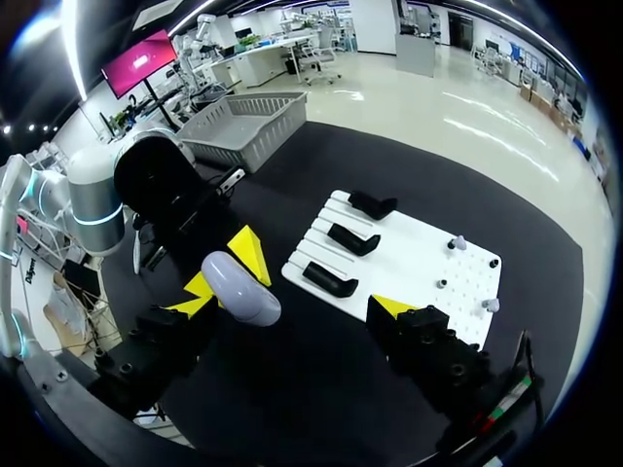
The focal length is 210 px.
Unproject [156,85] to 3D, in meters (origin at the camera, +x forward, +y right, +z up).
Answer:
(3.324, -3.677, 3.644)

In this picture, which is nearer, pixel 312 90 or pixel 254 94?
pixel 254 94

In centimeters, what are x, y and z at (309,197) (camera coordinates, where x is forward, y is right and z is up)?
(33.5, 1.5, 4.9)

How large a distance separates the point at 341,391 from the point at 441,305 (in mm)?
156

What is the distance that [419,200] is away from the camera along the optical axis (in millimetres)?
284

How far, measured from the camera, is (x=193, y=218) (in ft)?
0.529

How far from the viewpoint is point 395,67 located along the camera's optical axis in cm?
265.9

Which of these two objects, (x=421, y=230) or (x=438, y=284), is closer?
(x=438, y=284)

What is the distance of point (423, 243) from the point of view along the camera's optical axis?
9.53 inches

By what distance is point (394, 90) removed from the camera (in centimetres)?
207.5

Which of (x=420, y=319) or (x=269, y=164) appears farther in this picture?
(x=269, y=164)

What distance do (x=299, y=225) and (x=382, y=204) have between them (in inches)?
4.90

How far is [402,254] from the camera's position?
243mm

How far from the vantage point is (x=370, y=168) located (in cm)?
34.1

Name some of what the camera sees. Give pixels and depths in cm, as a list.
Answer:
- white plate (421, 254): 23.5 cm
- case (239, 288): 9.9 cm

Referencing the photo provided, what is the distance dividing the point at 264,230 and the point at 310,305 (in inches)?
5.43

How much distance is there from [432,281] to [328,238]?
15.3cm

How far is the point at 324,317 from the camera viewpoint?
230mm
